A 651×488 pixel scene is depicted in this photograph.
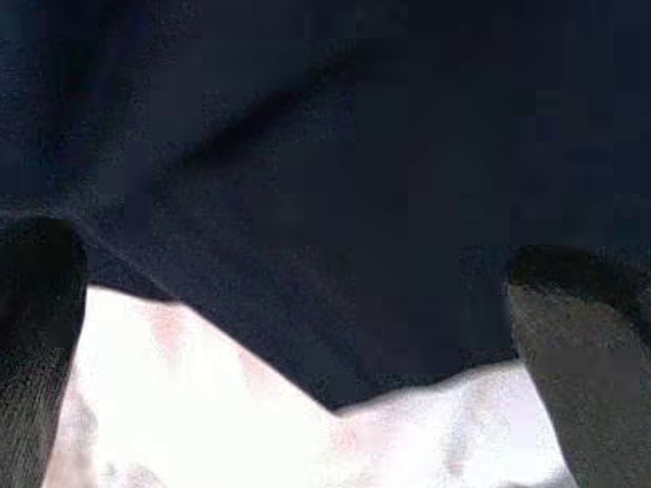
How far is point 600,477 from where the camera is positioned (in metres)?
0.084

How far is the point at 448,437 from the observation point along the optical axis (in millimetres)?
383

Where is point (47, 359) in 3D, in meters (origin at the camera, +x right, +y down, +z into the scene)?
(-0.035, 0.015, 0.080)

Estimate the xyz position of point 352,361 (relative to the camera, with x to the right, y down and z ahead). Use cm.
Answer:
(1.0, 4.6, 25.8)

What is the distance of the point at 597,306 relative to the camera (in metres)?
0.082

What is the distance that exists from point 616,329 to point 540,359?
2.1cm

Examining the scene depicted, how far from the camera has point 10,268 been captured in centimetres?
7.5

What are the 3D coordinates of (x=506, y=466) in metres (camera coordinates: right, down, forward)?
(0.102, 0.126, 0.387)

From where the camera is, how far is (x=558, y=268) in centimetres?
9.4

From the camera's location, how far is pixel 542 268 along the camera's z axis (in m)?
0.097

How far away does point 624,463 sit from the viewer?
0.259ft

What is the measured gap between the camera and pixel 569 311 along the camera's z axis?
8.9cm

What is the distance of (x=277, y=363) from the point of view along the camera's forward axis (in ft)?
0.940
